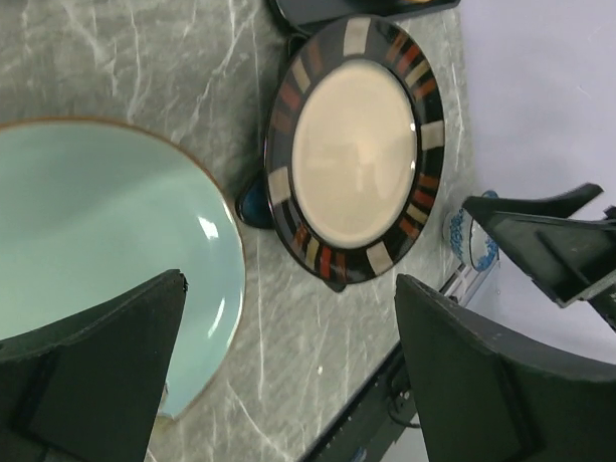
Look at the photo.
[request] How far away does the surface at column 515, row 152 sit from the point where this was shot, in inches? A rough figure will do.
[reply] 25
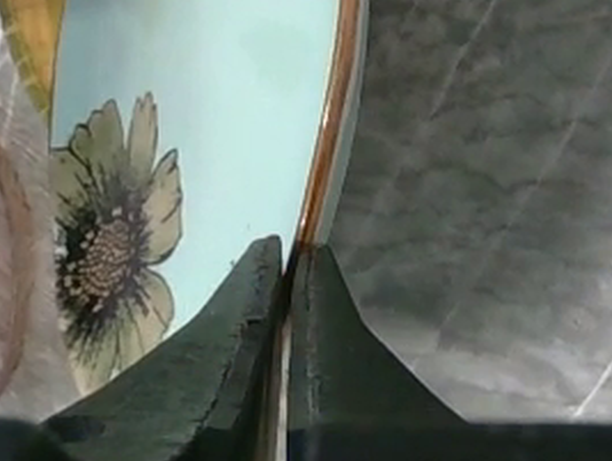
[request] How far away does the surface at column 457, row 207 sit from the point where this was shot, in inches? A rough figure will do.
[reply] 9
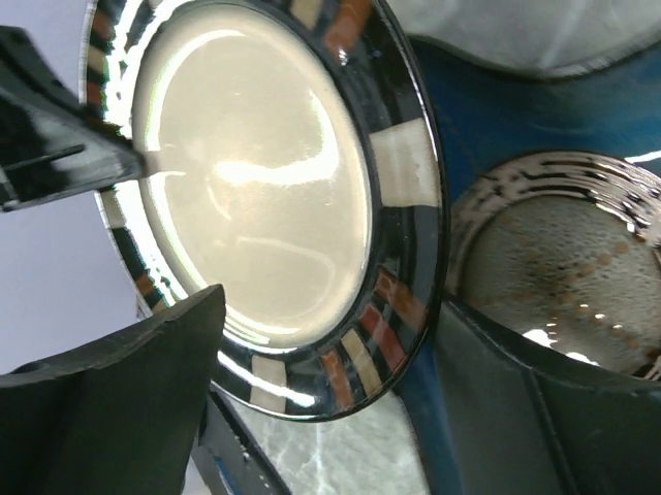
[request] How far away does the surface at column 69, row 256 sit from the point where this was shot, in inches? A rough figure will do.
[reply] 28
